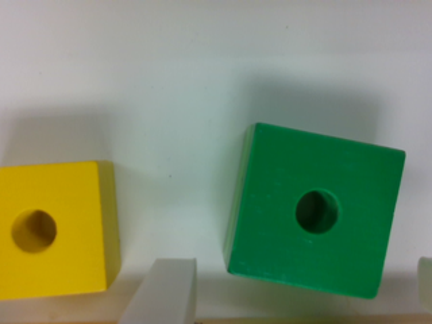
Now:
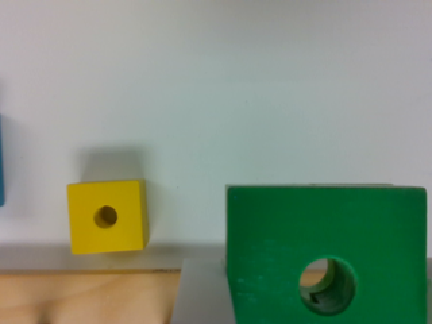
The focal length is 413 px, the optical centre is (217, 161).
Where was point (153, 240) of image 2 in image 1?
[126, 269]
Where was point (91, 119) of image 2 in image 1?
[16, 58]
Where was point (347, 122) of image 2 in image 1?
out of view
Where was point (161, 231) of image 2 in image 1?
[142, 253]
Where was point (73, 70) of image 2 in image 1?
out of view
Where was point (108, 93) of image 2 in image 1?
[47, 13]
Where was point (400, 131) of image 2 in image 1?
out of view
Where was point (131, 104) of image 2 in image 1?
[87, 32]
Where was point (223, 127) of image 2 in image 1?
[247, 73]
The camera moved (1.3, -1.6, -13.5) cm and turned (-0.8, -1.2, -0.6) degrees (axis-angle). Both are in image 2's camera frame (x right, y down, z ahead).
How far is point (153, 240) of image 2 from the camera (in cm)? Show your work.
In image 1: (126, 269)
Lens distortion: small
Without the rotation = (126, 269) rotated by (0.8, 1.2, 0.6) degrees = (134, 261)
Disparity in y = 261 - 240 = 21 px
Pixels from centre = 261 - 161 = 100 px
Depth = (focal length * move down - pixels from centre * move ahead) / disparity = (413 * (-1.6) - 100 * (-13.5)) / 21 = (-660.8 - (-1350)) / 21 = 689.2 / 21 = 32.8 cm
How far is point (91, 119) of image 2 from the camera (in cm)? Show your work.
In image 1: (16, 58)
Lens distortion: small
Without the rotation = (16, 58) rotated by (0.8, 1.2, 0.6) degrees = (27, 51)
Disparity in y = 51 - 119 = -68 px
Pixels from centre = 51 - 161 = -110 px
Depth = (focal length * move down - pixels from centre * move ahead) / disparity = (413 * (-1.6) - (-110) * (-13.5)) / (-68) = (-660.8 - 1485) / (-68) = -2145.8 / (-68) = 31.6 cm
